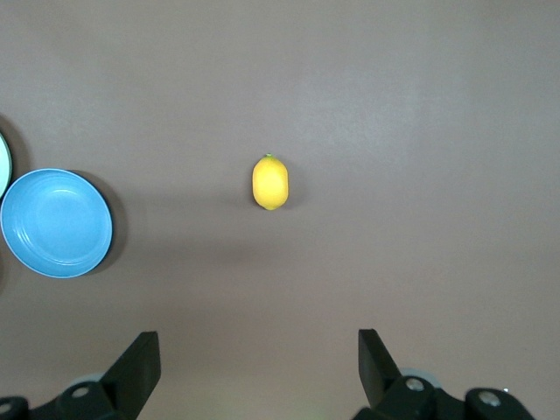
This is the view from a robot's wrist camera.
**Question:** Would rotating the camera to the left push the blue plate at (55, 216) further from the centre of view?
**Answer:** No.

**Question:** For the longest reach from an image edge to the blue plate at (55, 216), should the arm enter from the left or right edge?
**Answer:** Right.

